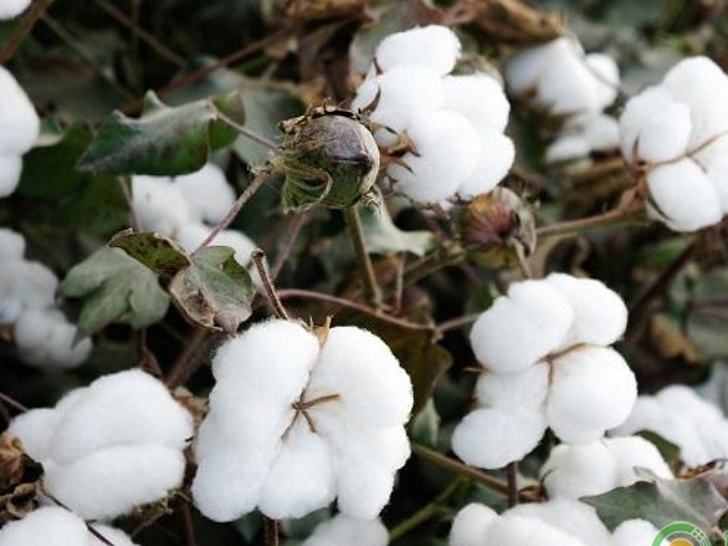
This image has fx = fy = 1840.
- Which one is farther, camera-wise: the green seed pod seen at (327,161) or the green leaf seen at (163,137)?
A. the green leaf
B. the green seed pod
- A. the green leaf
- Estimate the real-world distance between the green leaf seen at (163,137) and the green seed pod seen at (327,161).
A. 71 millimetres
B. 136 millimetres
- B. 136 millimetres
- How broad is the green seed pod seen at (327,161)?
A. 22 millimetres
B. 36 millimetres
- B. 36 millimetres
